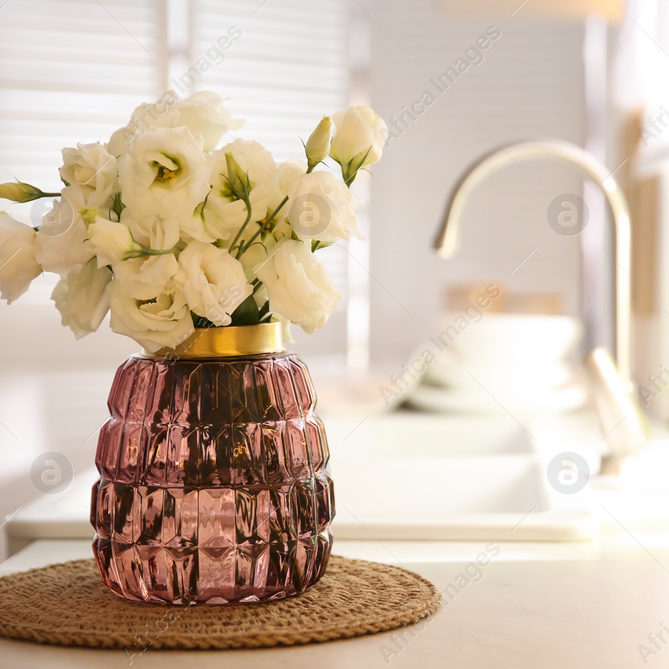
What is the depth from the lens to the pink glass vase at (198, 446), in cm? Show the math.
Edges: (211, 328), (211, 604)
Physical span parallel to the image plane ≈ 21.3 cm
Apparent span = 604 - 328 = 276 px
Focal length ≈ 860 px
Depth = focal length * physical span / apparent span = 860 * 21.3 / 276 = 66.4 cm
